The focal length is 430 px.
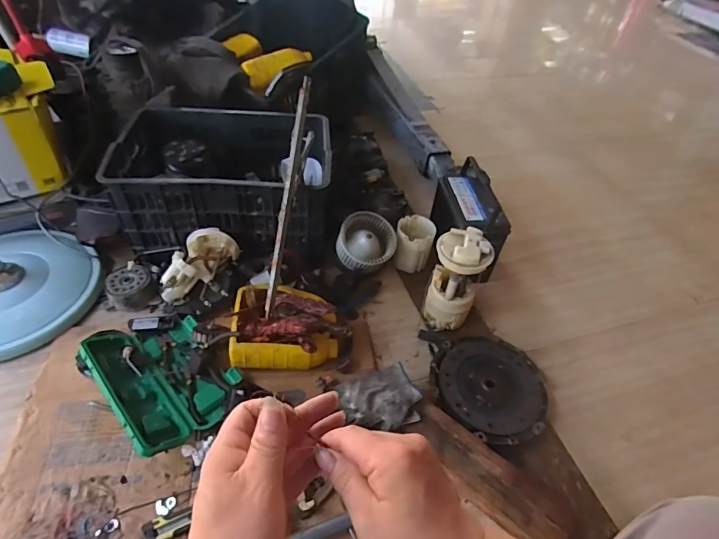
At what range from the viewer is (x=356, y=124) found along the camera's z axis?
171.5cm

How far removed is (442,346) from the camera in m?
0.98

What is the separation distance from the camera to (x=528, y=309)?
44.18 inches

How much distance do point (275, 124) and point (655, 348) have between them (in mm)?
1156

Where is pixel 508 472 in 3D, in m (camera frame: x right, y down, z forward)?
(0.264, 0.360, 0.767)

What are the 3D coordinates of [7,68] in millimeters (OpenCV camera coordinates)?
(-826, -471, 1014)

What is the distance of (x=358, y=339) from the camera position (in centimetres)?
100.2

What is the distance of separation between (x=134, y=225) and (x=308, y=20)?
3.193ft

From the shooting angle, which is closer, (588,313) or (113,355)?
(113,355)

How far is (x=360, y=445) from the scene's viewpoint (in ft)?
0.97

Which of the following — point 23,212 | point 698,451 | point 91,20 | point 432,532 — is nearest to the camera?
point 432,532

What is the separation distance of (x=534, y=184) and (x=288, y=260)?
1.25 meters

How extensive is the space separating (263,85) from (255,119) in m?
0.12

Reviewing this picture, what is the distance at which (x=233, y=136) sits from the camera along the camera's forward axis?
4.179 ft

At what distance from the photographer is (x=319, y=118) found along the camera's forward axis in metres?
1.16

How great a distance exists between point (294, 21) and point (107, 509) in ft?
4.92

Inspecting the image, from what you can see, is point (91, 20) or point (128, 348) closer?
point (128, 348)

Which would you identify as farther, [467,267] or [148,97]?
[148,97]

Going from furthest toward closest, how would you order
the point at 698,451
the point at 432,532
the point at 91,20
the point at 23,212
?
the point at 91,20 > the point at 23,212 > the point at 698,451 > the point at 432,532

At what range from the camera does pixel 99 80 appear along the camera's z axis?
1197mm

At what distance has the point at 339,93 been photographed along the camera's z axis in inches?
63.36

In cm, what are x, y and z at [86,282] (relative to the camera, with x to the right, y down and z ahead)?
(-66.2, 3.2, 104.8)

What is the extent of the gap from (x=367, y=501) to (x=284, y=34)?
5.257 feet
